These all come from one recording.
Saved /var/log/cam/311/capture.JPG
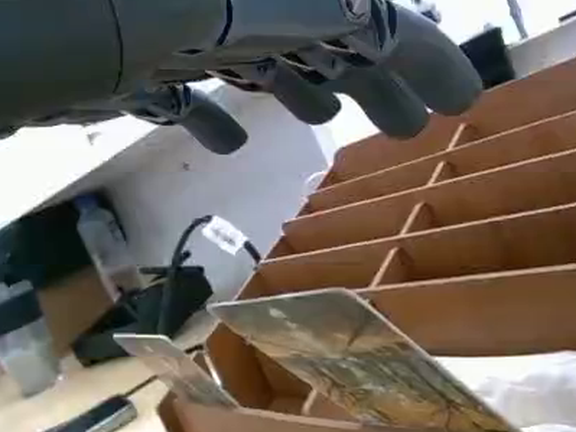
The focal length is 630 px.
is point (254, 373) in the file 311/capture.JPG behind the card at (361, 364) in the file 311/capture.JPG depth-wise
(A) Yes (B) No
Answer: (A) Yes
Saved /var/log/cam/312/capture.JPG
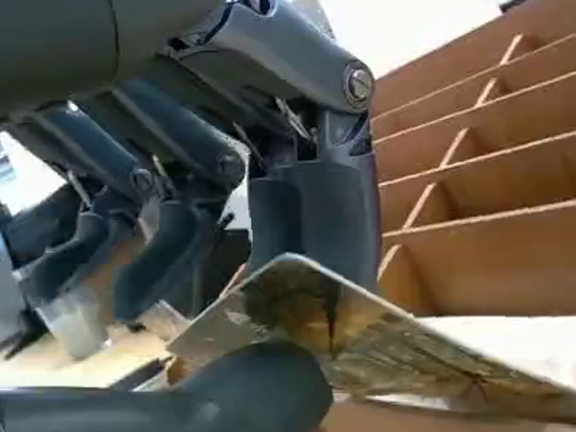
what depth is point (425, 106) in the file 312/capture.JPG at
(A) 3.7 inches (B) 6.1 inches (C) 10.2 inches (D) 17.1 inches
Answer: (C) 10.2 inches
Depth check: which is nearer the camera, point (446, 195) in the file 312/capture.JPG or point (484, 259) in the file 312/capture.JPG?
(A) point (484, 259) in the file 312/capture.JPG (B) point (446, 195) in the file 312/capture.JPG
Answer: (A) point (484, 259) in the file 312/capture.JPG
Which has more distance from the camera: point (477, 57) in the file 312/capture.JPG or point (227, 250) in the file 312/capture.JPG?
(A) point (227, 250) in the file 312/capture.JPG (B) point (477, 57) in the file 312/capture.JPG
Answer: (A) point (227, 250) in the file 312/capture.JPG
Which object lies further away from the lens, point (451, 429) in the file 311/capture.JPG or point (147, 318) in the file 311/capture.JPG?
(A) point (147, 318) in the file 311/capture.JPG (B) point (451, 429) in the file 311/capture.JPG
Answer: (A) point (147, 318) in the file 311/capture.JPG
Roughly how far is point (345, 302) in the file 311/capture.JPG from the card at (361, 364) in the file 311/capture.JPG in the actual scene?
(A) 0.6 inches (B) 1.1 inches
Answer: (B) 1.1 inches
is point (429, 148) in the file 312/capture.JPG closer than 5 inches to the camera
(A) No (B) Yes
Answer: (A) No
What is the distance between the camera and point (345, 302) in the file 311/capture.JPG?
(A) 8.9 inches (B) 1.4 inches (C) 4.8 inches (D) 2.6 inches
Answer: (C) 4.8 inches
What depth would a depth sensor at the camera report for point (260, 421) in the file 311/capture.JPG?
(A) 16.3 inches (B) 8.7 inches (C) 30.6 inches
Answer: (B) 8.7 inches
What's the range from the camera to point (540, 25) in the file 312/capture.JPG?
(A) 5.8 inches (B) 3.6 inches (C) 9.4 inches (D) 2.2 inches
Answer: (C) 9.4 inches
